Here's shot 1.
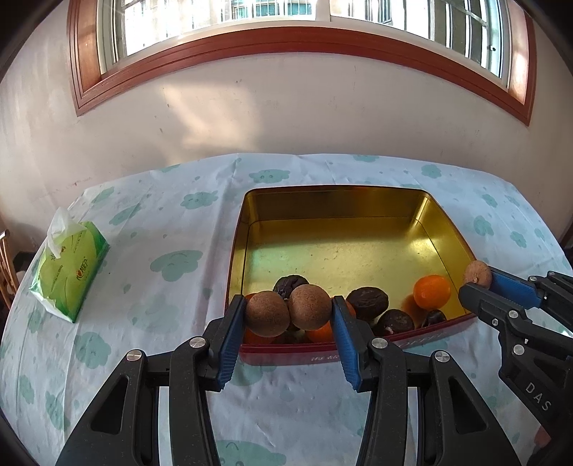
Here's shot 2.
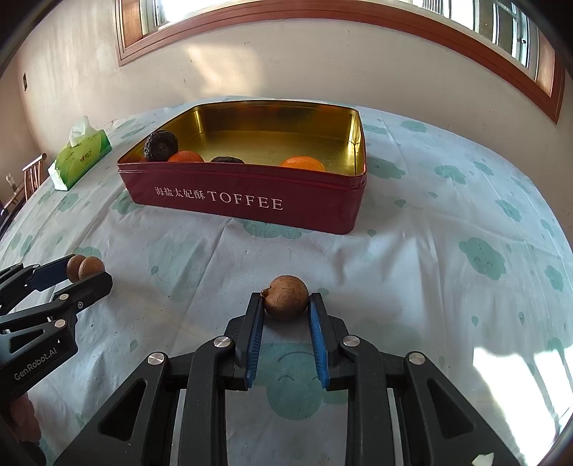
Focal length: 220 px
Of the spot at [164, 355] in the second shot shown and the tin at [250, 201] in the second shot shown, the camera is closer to the spot at [164, 355] in the second shot shown.
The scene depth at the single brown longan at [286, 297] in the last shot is 11.1 centimeters.
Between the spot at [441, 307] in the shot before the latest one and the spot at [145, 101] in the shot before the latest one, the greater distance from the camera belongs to the spot at [145, 101] in the shot before the latest one.
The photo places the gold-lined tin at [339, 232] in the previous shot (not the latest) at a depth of 26.2 centimeters.
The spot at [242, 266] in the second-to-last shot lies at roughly 22.0 centimeters from the camera.
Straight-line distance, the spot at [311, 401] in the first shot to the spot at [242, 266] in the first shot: 14.3 centimeters.
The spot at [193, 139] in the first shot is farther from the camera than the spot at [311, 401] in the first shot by 36.3 centimeters.
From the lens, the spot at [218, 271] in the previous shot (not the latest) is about 22.6 centimeters away.
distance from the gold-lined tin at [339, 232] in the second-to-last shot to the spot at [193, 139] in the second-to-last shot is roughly 47.3 centimeters
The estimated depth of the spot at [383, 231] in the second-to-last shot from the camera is 26.3 centimeters.
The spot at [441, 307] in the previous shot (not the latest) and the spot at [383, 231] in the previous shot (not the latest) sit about 12.5 centimeters from each other.
